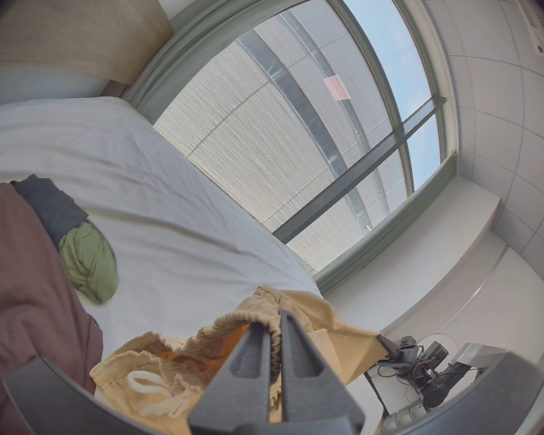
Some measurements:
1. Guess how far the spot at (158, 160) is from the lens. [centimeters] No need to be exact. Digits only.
63
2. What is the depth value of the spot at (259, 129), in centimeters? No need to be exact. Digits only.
112
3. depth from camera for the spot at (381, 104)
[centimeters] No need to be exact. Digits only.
123
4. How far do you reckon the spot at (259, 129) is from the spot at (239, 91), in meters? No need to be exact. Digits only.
0.30
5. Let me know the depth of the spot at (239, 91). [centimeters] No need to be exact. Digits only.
95
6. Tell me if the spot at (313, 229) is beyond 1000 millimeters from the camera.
yes
